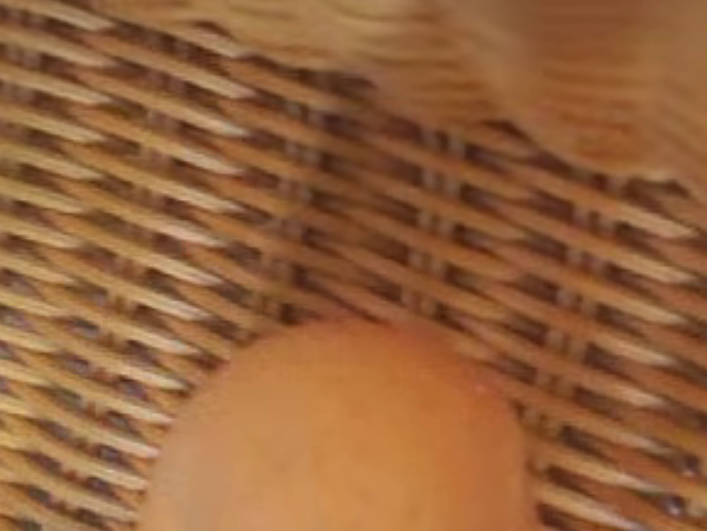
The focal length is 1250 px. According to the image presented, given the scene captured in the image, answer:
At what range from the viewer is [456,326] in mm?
169

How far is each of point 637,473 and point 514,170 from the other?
42 millimetres

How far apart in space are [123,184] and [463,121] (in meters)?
0.053

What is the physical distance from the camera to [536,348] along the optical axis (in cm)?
16.4

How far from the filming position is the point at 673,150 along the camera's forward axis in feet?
0.469

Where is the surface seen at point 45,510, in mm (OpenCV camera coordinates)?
(-47, 37, 189)

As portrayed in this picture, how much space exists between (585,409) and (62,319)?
0.079 metres

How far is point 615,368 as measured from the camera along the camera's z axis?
16.2 centimetres

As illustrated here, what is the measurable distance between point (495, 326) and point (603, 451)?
0.021 m

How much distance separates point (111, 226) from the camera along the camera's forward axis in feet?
0.611

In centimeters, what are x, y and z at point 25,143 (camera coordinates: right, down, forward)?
(-4.9, -1.8, 18.8)

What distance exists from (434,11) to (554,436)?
0.200 ft

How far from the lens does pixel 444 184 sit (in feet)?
0.553

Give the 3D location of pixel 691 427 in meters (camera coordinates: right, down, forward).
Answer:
(0.042, 0.020, 0.158)

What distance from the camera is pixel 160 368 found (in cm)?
18.3

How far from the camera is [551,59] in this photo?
0.132 m

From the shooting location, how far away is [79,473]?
0.618 feet
